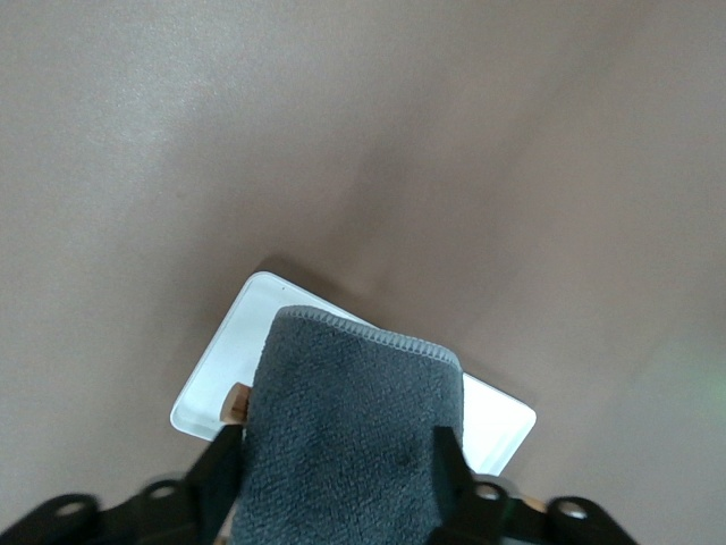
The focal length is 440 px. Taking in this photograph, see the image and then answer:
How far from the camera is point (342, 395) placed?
0.504 ft

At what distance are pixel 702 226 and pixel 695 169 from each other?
0.048 metres

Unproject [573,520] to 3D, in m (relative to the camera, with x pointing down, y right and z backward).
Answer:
(0.054, 0.046, -0.097)

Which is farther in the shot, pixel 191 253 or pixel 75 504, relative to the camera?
pixel 191 253

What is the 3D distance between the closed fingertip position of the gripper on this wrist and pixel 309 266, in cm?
11.9

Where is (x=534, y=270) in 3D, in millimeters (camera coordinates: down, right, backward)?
(-5, 117, -306)

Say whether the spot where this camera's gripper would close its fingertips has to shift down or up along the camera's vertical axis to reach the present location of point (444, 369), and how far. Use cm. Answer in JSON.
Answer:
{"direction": "up", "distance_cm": 2.7}

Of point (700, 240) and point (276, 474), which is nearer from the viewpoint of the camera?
point (276, 474)

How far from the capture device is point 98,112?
20.7 centimetres

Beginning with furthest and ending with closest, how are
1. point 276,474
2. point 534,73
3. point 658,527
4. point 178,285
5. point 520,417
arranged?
point 658,527
point 520,417
point 534,73
point 178,285
point 276,474

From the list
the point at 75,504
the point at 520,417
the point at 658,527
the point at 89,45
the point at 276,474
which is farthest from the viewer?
the point at 658,527

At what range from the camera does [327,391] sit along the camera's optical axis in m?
0.153

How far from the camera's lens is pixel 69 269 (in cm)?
22.2

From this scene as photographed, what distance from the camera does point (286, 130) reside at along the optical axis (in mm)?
234

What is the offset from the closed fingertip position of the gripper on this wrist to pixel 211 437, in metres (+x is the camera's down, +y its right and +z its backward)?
(0.034, -0.083, -0.099)

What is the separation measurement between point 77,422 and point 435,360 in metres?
0.209

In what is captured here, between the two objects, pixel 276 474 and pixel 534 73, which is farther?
pixel 534 73

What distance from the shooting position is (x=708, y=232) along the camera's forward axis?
34.4 cm

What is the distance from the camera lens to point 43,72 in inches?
7.77

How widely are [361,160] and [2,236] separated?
0.183m

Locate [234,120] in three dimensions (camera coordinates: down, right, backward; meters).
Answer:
(-0.080, -0.068, -0.225)

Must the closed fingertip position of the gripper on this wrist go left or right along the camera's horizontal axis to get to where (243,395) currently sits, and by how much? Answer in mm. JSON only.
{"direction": "left", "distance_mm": 34}

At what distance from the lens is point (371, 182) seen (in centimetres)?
25.5

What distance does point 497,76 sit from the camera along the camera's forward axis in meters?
0.259

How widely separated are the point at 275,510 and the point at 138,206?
0.165 m

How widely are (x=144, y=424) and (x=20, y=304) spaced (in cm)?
9.2

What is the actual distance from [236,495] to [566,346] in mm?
272
